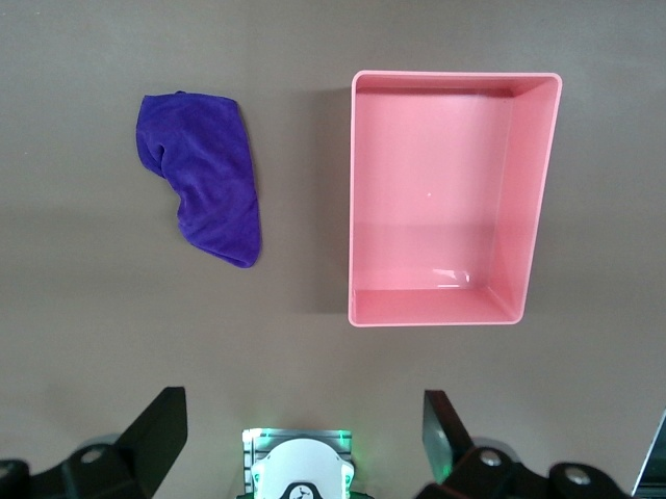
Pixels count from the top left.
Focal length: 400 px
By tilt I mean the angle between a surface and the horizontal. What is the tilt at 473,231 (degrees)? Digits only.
0

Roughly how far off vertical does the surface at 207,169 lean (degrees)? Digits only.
78

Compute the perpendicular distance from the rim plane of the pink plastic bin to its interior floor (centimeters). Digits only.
9.9

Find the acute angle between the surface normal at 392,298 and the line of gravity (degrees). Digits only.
88

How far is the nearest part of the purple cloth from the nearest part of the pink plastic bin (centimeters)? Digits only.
13.0

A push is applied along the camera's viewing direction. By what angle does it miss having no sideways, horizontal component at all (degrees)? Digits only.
19

